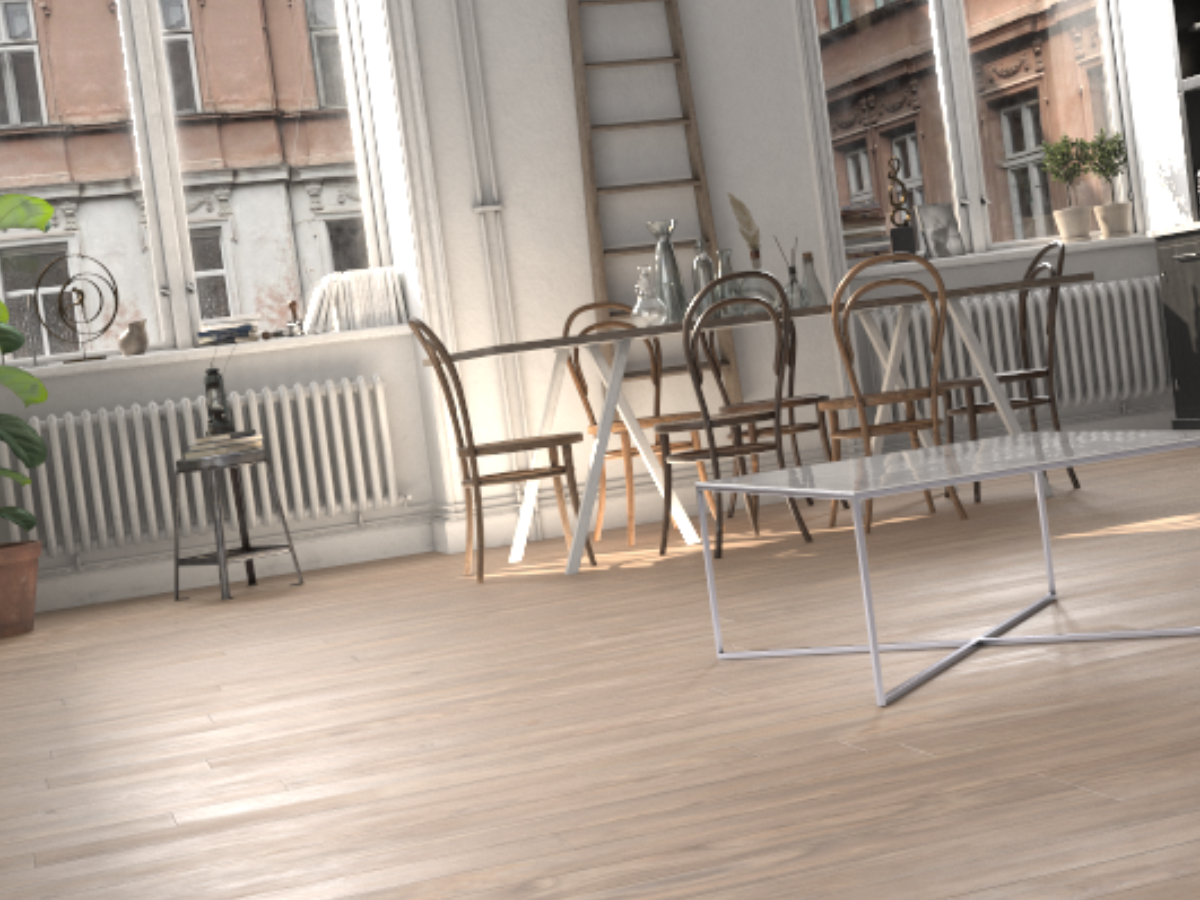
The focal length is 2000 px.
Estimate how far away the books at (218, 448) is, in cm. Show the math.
Endpoints: (183, 453), (263, 444)
True size ≈ 30.2 cm
Size in the image = √((263 − 183)² + (453 − 444)²) = 81 px
Distance = focal length × true size / size in the image = 2000 × 30.2 / 81 = 745.7 cm
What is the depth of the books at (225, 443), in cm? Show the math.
Endpoints: (190, 446), (263, 440)
True size ≈ 27.8 cm
Size in the image = √((263 − 190)² + (446 − 440)²) = 73 px
Distance = focal length × true size / size in the image = 2000 × 27.8 / 73 = 761.6 cm
